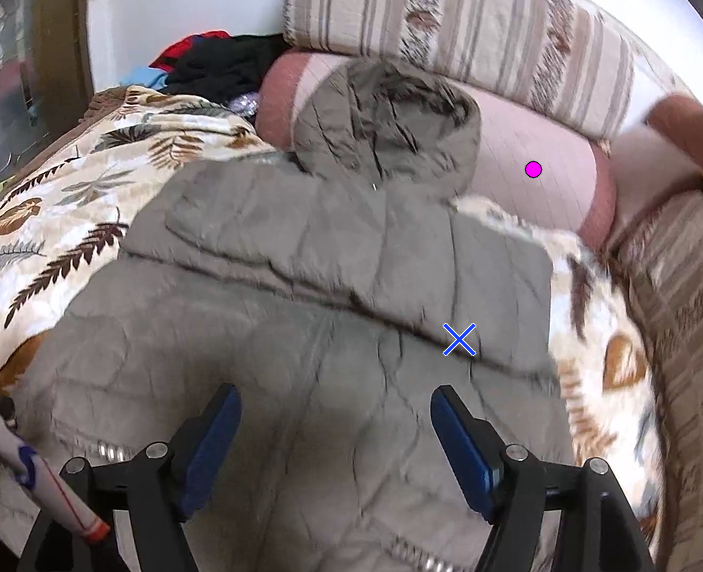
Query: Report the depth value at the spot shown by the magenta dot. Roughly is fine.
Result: Depth: 489 mm.
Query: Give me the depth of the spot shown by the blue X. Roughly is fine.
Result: The camera is 253 mm from the spot shown by the blue X.
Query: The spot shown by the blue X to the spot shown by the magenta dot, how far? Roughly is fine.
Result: I'd say 440 mm.
